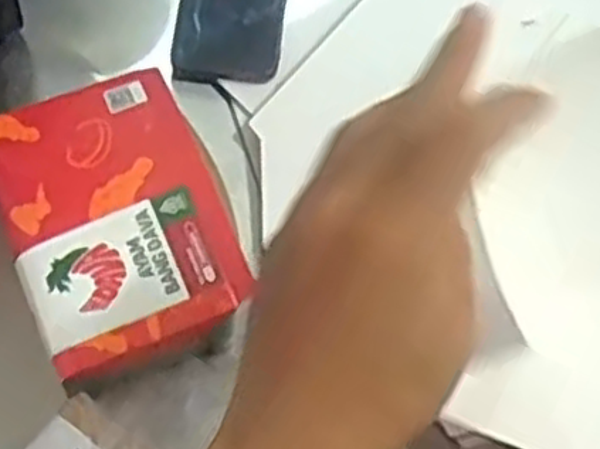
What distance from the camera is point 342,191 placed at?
1.031 feet

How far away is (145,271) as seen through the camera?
0.540m

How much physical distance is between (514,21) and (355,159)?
433 millimetres

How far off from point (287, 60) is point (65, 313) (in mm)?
257

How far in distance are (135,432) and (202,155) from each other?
0.169 m

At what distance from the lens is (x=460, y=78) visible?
1.074 feet

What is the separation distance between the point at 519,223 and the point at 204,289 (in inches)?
7.08

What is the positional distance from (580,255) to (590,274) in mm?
12

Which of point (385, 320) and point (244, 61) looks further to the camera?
point (244, 61)

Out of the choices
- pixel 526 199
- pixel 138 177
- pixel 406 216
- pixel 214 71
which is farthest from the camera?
pixel 214 71

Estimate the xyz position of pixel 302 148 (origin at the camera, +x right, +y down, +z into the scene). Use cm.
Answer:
(0.2, -5.2, 63.5)

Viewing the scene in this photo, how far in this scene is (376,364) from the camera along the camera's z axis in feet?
1.029

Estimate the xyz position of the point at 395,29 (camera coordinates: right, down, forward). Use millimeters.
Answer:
(70, -144, 694)

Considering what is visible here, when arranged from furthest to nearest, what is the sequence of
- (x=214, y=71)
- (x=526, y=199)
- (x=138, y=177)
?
(x=214, y=71)
(x=138, y=177)
(x=526, y=199)

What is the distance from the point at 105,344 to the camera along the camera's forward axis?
0.523m

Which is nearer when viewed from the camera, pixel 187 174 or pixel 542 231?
pixel 542 231

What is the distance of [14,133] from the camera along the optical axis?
565mm

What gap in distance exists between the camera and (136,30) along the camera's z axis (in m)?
0.834

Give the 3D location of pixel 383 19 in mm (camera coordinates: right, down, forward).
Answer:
(62, -152, 694)

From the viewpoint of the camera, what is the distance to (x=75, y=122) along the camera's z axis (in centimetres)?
57.1

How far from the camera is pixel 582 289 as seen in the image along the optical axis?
19.82 inches

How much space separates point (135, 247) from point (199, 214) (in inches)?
1.66

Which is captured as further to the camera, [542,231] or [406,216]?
[542,231]
